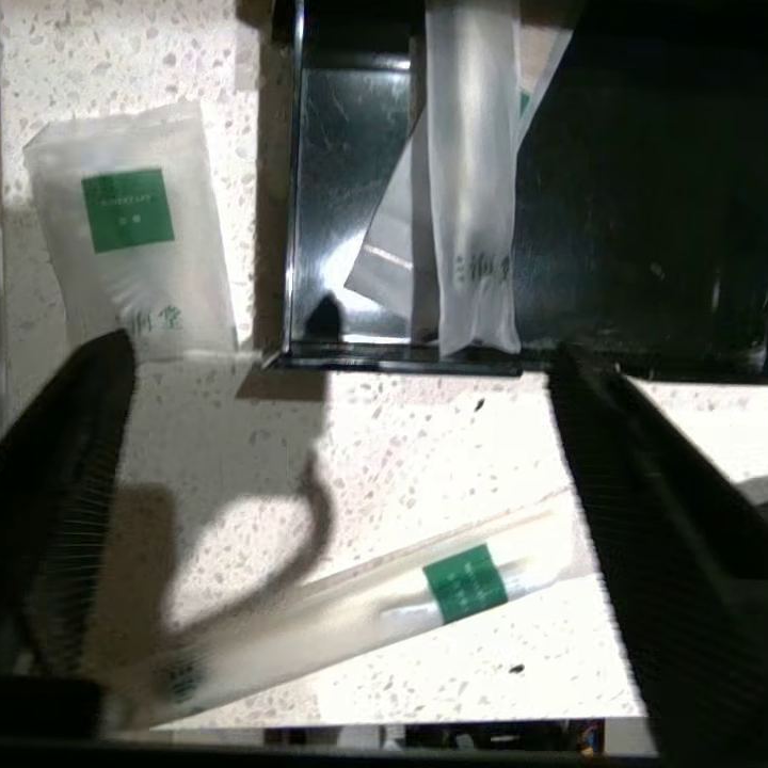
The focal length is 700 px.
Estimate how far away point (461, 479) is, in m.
0.290
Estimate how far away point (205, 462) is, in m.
0.282
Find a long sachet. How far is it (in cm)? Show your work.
Position in the image: (447, 586)
Edge pixels: (329, 577), (356, 654)
Apparent size = √((356 - 329)² + (654 - 577)²) = 82 px
Real size ≈ 3.2 cm
Distance from the camera = focal length × real size / apparent size = 700 × 3.2 / 82 = 27.3 cm
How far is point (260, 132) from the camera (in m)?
0.267
